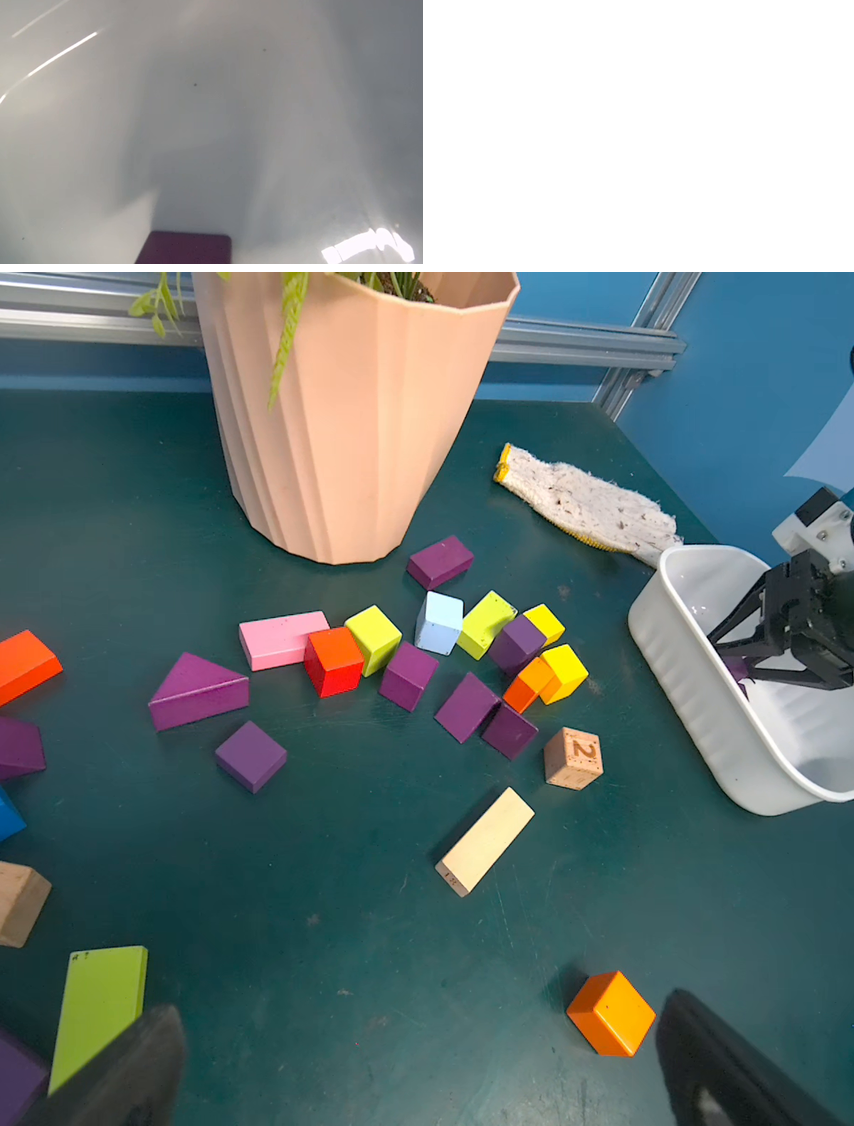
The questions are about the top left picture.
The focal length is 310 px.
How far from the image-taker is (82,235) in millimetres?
113

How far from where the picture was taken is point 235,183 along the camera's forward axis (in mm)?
108

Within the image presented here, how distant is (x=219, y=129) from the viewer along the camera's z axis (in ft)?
0.343

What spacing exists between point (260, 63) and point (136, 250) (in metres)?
0.075

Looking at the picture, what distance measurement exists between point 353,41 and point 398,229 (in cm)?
5.5

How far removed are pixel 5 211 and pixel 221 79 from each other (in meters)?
0.094

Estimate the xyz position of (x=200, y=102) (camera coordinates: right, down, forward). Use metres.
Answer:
(-0.004, -0.009, 0.103)

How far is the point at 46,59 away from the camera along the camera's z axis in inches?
3.89

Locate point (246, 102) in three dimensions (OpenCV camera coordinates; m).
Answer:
(0.010, -0.009, 0.102)

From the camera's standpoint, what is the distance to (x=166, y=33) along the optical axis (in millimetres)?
98

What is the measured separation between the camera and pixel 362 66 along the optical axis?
97 millimetres

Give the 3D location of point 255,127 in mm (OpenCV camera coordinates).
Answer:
(13, -1, 104)

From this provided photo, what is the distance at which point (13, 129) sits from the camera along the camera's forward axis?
0.106 metres

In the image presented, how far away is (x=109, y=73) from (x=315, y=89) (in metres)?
0.065

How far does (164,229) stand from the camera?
0.112 meters

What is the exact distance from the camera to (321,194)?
107 mm

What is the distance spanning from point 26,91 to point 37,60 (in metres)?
0.013

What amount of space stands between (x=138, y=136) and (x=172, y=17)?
0.125ft
